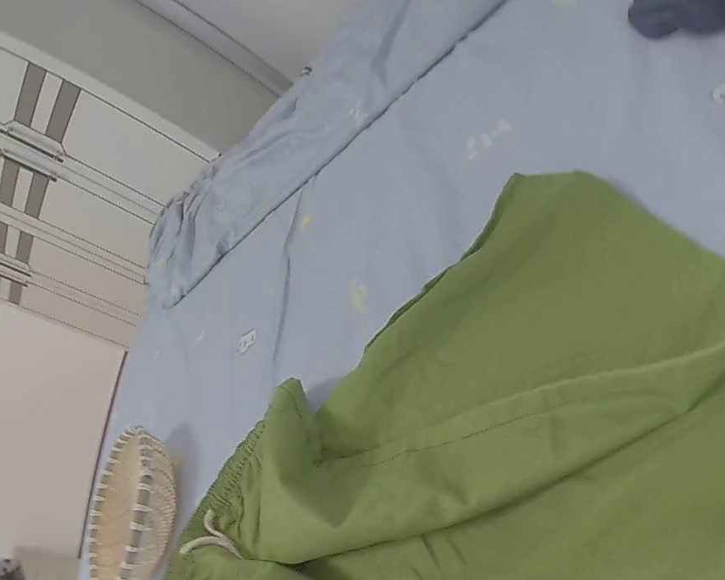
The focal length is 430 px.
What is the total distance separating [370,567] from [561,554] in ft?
0.41

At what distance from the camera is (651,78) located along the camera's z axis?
0.990ft

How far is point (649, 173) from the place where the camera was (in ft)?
0.86

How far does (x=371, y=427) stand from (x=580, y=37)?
42.4cm

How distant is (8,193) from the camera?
4.590 ft

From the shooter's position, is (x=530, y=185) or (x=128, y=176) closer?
(x=530, y=185)

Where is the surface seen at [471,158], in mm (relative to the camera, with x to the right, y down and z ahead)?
(102, -128, 415)

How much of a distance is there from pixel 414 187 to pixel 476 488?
0.33 m

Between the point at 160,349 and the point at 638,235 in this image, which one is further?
the point at 160,349

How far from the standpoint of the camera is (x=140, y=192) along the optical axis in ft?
4.79

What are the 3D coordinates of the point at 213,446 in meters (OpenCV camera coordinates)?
(-0.201, 0.200, 0.529)

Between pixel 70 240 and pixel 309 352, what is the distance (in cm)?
165.9

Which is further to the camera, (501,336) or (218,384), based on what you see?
(218,384)

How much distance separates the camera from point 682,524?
14.5cm

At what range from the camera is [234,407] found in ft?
1.74

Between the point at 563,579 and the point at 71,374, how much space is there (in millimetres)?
3071

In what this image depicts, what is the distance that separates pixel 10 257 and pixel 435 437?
2184mm

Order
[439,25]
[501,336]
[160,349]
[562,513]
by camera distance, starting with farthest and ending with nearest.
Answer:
[160,349] → [439,25] → [501,336] → [562,513]

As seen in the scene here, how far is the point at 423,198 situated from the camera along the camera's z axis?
17.29 inches

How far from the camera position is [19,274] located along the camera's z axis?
176.7 centimetres

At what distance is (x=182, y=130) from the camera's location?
1.28 m

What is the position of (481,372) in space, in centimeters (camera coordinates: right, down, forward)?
(7.8, 5.2, 27.4)

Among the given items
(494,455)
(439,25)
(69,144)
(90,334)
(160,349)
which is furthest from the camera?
(90,334)
